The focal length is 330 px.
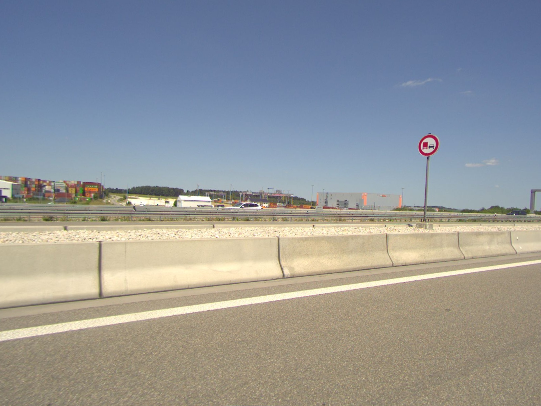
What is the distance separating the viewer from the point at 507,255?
37.1ft

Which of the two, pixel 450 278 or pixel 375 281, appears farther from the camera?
pixel 450 278

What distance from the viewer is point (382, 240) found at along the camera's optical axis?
904 centimetres

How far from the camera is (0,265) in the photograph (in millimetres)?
4471

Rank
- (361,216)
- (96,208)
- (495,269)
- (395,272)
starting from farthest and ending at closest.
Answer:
(361,216), (96,208), (495,269), (395,272)

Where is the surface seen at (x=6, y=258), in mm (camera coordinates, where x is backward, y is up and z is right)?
(-4495, -752, -3730)

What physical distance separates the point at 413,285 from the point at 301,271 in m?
2.19

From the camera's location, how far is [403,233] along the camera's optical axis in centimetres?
959

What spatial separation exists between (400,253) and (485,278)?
2.22 metres

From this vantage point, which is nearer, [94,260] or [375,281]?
[94,260]

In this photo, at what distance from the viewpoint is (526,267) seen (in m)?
9.18

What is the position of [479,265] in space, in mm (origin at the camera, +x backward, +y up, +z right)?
(-9195, -1597, 5537)

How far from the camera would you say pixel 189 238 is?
6051 millimetres

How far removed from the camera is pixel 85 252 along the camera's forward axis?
5.07m

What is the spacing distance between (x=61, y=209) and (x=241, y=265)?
18590mm

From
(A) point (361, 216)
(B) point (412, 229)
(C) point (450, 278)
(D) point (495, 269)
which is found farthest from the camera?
(A) point (361, 216)

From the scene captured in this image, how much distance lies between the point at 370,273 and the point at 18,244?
6.63 meters

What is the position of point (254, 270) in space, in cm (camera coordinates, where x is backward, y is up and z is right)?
(-661, -130, -33)

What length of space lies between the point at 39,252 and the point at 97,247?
2.59ft

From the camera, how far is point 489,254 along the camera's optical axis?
1160 centimetres

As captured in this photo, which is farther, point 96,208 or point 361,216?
point 361,216

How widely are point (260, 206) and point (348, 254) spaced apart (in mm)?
22795

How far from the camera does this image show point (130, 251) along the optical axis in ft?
17.8
